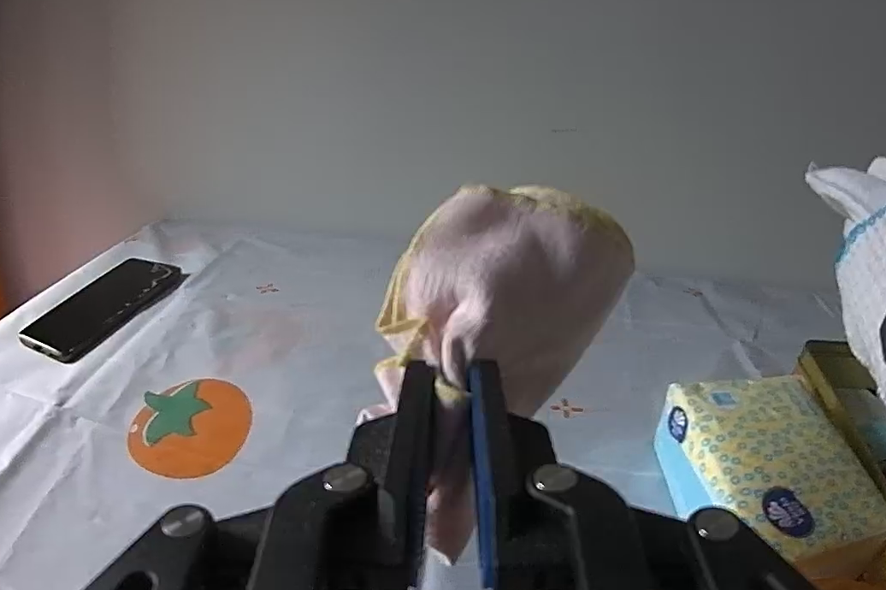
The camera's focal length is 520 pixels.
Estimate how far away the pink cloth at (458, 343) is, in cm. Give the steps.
Real size ≈ 5.2 cm
Edges: (385, 298), (547, 399)
Apparent size = √((547 - 385)² + (399 - 298)²) = 191 px
Distance from the camera = focal length · real size / apparent size = 520 · 5.2 / 191 = 14.2 cm
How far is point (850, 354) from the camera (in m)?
0.298
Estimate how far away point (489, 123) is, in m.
0.490
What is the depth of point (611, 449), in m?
0.283
